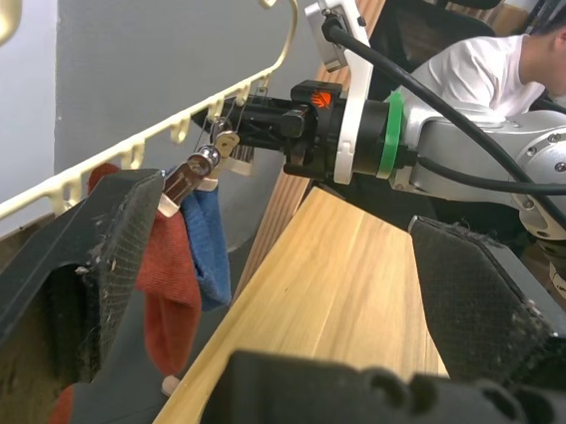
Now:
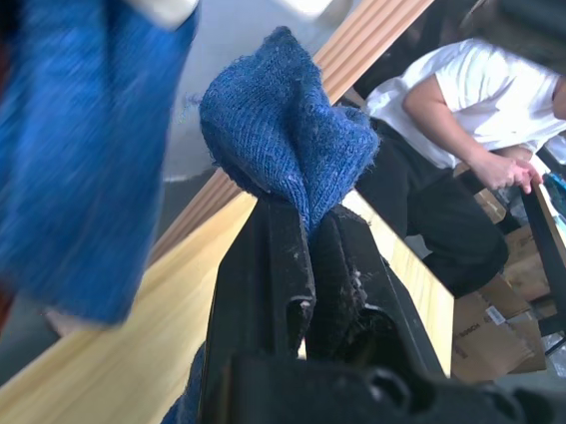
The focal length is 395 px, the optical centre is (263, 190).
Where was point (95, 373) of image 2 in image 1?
hidden
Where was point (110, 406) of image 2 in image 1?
hidden
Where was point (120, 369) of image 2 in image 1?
hidden
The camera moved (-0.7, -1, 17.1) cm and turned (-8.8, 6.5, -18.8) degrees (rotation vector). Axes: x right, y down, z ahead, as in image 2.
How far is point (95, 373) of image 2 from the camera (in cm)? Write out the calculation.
Same point in image 1: hidden, so can't triangulate
Depth ≈ 24.4 cm
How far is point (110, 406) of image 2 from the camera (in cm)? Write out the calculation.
Same point in image 1: hidden, so can't triangulate
Depth ≈ 23.3 cm
